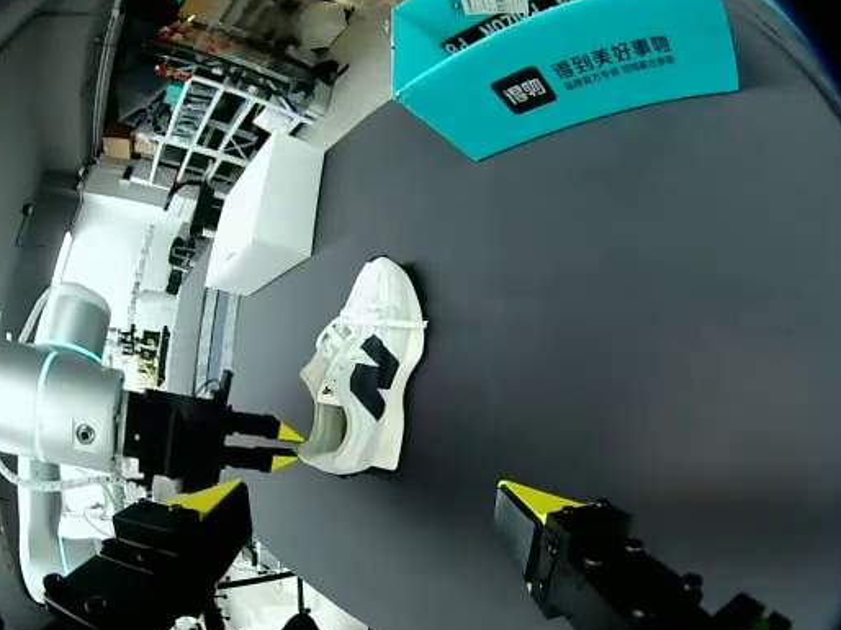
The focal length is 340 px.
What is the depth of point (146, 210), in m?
3.841
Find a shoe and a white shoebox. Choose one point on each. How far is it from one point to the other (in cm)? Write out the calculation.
Shoe: at (362, 364), depth ≈ 40.7 cm
White shoebox: at (264, 233), depth ≈ 62.2 cm
Offset across the image ≈ 32.7 cm
Depth offset = 62.2 − 40.7 = 21.5 cm
Straight-line distance = √(offset across the image² + depth offset²) = √(32.7² + 21.5²) = 39.1 cm
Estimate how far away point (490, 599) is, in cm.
30.5
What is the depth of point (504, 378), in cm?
34.3
